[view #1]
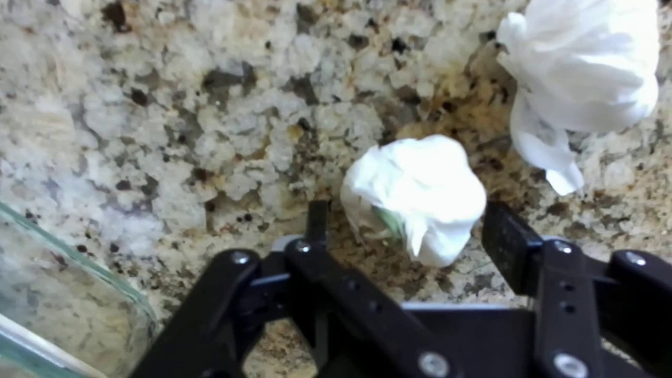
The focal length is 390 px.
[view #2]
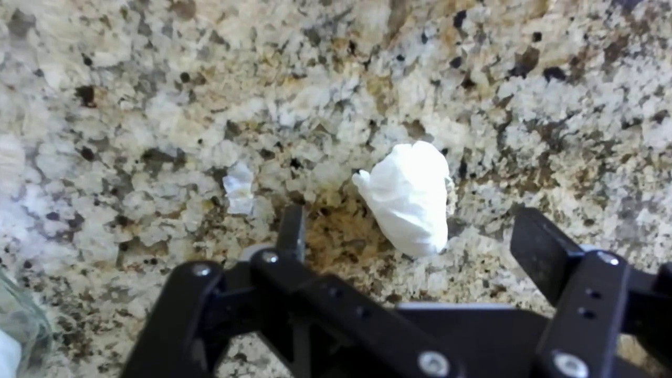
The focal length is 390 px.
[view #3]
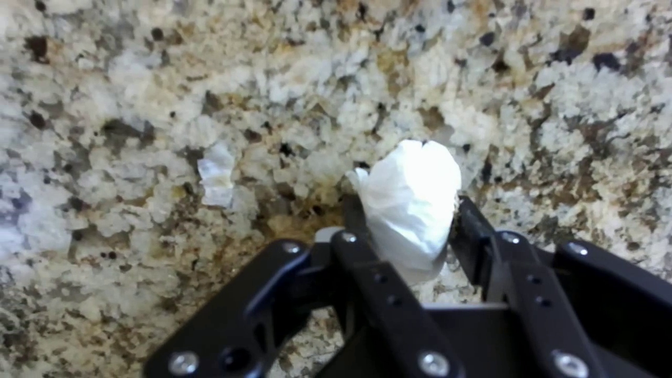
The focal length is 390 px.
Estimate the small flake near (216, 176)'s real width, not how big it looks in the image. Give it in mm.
14
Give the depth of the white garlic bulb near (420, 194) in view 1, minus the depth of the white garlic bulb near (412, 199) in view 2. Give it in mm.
-40
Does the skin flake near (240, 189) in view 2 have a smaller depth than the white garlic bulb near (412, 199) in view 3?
No
